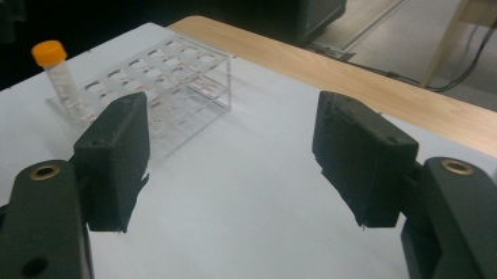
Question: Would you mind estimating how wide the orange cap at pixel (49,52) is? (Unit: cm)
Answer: ~2.2 cm.

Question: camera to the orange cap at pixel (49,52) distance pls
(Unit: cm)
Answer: ~21.9 cm.

